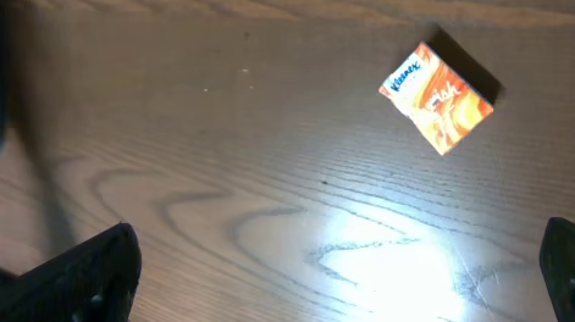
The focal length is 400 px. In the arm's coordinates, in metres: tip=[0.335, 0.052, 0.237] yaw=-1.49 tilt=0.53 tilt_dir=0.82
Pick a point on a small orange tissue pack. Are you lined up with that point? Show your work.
Small orange tissue pack: pixel (437, 98)
Spot straight below the gripper: (441, 146)
Gap right in the picture ≈ -0.003 m
Gap up in the picture ≈ 0.036 m
Picture right, in the arm's axes = (cos(yaw), sin(yaw)) = (cos(-1.49), sin(-1.49)) = (0.081, -0.997)
Picture up, in the arm's axes = (-sin(yaw), cos(yaw)) = (0.997, 0.081)
Move = gap right × picture right + gap up × picture up = -0.003 × (0.081, -0.997) + 0.036 × (0.997, 0.081) = (0.036, 0.006) m
Target = tip + move = (0.335, 0.052) + (0.036, 0.006) = (0.371, 0.058) m
Length of the move = √(0.036² + 0.006²) = 0.036 m
Lined up (within 0.02 m)? 0.036 ≥ 0.02, so no
